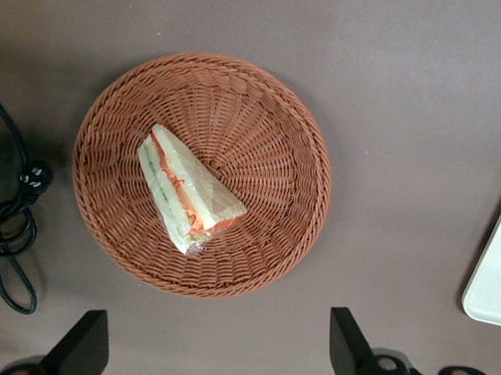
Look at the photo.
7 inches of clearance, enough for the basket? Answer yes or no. No
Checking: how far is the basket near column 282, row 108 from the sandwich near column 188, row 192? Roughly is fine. 5 inches
